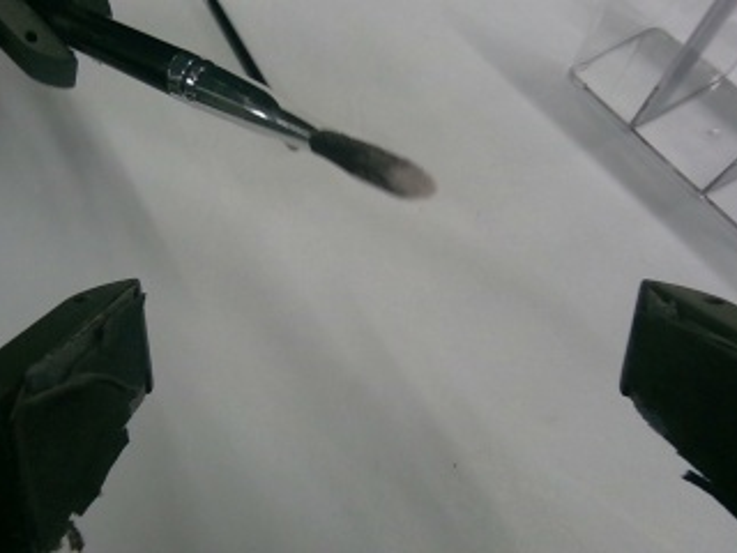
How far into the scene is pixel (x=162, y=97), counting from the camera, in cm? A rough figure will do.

~24 cm

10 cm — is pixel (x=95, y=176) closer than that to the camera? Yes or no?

no

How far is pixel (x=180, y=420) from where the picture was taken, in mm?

~181 mm

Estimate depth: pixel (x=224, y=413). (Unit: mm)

~182 mm

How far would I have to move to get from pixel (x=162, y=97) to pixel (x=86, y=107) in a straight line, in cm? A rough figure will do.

~4 cm

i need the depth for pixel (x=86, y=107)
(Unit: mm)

~242 mm

